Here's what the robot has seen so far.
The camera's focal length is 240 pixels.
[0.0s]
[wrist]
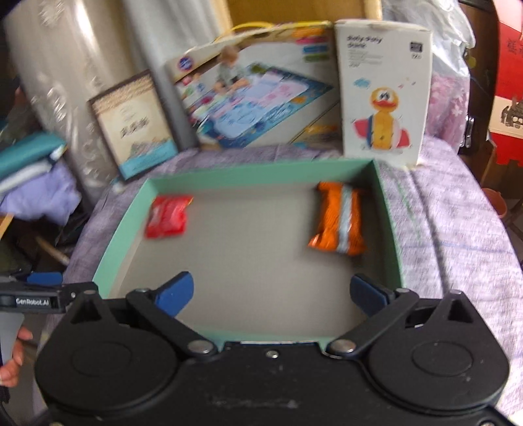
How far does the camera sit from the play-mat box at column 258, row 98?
~0.415 metres
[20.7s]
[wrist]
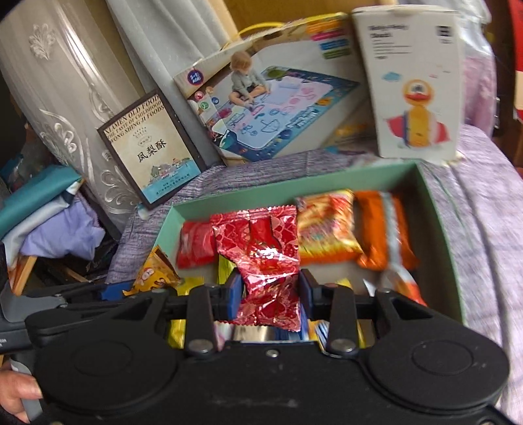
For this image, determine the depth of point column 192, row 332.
~0.061 metres
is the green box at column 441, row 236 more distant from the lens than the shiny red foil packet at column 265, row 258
Yes
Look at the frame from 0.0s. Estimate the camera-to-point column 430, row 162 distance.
~0.376 metres
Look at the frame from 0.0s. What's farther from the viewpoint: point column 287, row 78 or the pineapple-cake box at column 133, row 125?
The pineapple-cake box at column 133, row 125
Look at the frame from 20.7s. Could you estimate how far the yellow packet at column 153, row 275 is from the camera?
~0.210 metres
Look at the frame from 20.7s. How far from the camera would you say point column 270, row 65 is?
~0.333 metres
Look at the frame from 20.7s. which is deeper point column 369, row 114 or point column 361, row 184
Point column 369, row 114
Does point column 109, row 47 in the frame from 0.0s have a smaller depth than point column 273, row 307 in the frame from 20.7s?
No
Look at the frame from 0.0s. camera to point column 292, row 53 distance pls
~0.342 metres
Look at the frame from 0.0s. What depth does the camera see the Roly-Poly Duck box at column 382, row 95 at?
~0.303 metres
